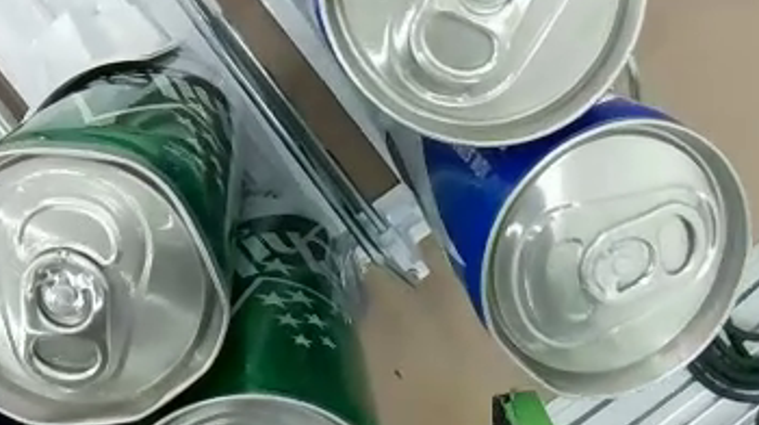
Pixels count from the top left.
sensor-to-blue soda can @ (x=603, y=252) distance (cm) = 12.3
